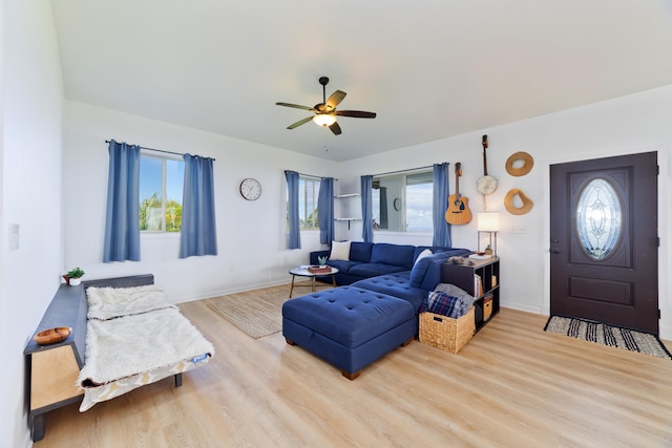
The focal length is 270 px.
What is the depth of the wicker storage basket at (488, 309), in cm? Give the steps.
Endpoints: (487, 295), (487, 320)
Actual span ≈ 31.1 cm
Span in the image = 320 - 295 = 25 px
Depth = focal length × actual span / span in the image = 270 × 31.1 / 25 = 335.9 cm
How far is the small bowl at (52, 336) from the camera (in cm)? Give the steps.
Endpoints: (33, 338), (72, 331)
Actual span ≈ 24.0 cm
Span in the image = √((72 - 33)² + (338 - 331)²) = 40 px
Depth = focal length × actual span / span in the image = 270 × 24.0 / 40 = 162.0 cm
